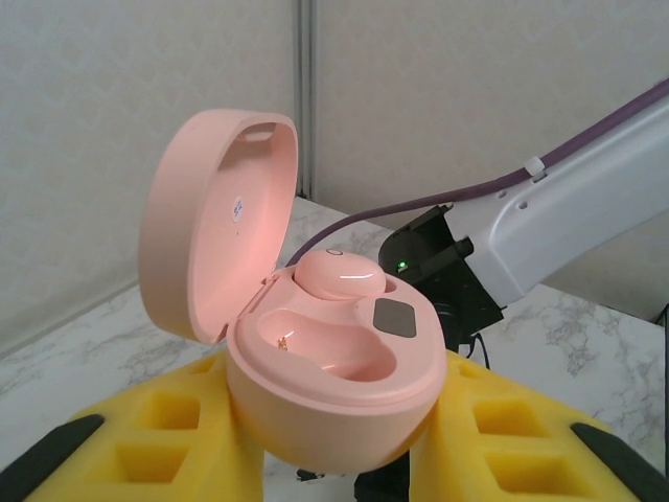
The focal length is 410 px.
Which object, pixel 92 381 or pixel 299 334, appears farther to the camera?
pixel 92 381

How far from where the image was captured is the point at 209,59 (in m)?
0.647

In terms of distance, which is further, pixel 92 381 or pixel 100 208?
pixel 100 208

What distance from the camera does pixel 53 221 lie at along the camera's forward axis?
53.4cm

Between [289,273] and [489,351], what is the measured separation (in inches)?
20.64

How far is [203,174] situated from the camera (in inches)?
2.12

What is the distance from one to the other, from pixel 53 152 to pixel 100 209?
0.339ft

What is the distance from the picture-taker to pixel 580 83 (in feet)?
1.929

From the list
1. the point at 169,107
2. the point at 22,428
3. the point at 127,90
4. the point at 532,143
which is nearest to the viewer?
the point at 22,428

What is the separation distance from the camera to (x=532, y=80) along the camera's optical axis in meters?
0.621

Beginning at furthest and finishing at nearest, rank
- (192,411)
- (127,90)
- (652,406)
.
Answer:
(127,90)
(652,406)
(192,411)

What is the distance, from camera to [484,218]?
9.35 inches

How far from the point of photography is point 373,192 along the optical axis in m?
0.887

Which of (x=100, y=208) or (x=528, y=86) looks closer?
(x=100, y=208)

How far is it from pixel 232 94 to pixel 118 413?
730 mm

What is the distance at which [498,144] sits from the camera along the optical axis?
0.693 metres

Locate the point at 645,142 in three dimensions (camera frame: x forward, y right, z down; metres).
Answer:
(0.203, 0.158, -0.054)

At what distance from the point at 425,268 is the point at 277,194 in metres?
0.157

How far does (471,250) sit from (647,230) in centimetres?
56.0

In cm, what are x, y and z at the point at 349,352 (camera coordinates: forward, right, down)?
(7.4, 0.3, 1.9)

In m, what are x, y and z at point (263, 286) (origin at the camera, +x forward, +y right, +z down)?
(0.092, -0.015, 0.008)

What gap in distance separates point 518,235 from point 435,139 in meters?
0.569

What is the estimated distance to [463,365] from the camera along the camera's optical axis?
0.078 meters
